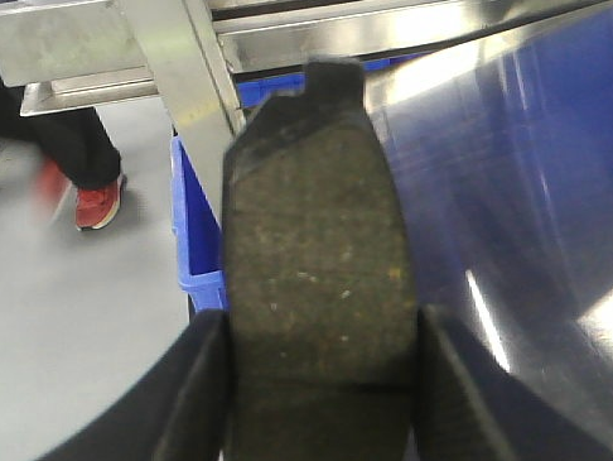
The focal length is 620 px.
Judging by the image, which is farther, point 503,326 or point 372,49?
point 372,49

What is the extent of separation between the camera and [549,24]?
0.561 m

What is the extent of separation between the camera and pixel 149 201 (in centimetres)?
179.0

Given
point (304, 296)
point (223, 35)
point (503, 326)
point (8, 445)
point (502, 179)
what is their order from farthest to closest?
1. point (8, 445)
2. point (223, 35)
3. point (502, 179)
4. point (503, 326)
5. point (304, 296)

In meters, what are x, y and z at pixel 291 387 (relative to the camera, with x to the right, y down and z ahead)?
(-0.003, 0.028, 0.114)

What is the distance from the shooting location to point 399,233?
0.111 meters

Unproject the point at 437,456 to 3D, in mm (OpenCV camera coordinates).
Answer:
(21, 36, 103)

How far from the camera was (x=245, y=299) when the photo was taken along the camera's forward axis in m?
0.111

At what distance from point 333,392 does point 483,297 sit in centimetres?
27.3

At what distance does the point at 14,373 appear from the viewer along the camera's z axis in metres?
1.476

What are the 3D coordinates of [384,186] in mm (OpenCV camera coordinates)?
(14, -8, 110)

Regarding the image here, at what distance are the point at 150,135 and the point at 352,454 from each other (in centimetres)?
199.0

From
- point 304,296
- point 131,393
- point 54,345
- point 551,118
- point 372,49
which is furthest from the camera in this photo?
point 54,345

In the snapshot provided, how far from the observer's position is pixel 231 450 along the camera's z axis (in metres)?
0.120

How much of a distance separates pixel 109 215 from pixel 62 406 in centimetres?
55.8

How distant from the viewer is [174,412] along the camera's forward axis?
83 millimetres

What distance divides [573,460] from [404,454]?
0.178 feet

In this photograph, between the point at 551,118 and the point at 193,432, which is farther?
the point at 551,118

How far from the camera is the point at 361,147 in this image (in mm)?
109

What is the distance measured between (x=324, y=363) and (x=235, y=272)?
2.3cm

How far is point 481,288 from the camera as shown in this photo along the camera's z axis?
374 millimetres

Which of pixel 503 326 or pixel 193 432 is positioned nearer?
pixel 193 432
